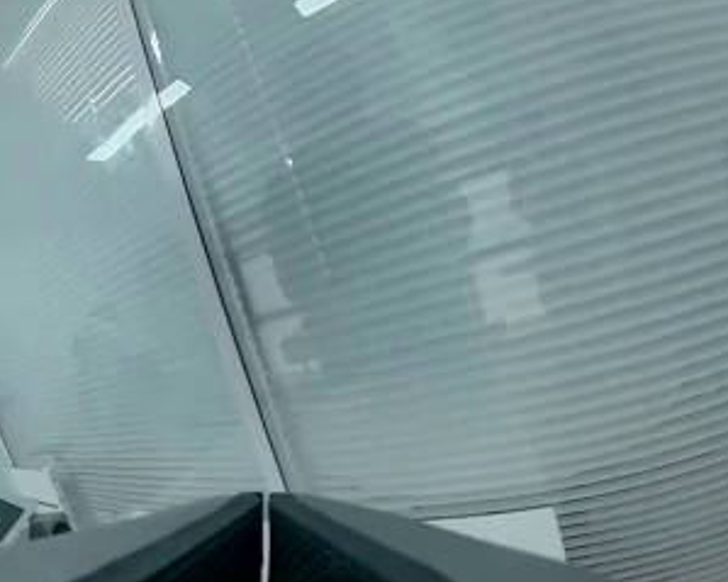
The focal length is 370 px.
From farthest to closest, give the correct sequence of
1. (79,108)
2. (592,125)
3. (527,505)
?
(79,108) > (527,505) > (592,125)

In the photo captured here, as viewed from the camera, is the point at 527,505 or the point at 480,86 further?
the point at 527,505

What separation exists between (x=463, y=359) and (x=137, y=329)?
0.530 meters

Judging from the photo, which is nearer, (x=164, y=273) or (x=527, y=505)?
(x=527, y=505)

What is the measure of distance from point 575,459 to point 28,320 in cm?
109.6

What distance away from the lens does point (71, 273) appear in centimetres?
58.4

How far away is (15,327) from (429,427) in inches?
38.14

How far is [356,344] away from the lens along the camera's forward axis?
0.492 m

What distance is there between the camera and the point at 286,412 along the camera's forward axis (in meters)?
0.531

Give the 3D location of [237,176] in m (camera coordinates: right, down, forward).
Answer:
(-0.176, -0.167, 0.493)

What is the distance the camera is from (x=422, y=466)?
49.5cm

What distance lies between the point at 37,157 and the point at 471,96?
32.68 inches

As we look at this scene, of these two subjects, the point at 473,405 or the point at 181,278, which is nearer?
the point at 473,405

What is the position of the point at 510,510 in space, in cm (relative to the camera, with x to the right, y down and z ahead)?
(21.2, 29.5, 46.6)

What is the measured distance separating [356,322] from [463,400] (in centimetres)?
17.1

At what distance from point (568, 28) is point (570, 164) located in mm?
165

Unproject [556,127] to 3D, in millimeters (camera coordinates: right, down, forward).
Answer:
(226, -184, 400)

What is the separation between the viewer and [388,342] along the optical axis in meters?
0.482

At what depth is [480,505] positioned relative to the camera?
479mm

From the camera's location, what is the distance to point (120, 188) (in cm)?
53.0

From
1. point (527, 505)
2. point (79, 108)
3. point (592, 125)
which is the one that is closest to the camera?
point (592, 125)

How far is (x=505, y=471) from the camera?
46.9 centimetres

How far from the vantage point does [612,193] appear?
0.397 m
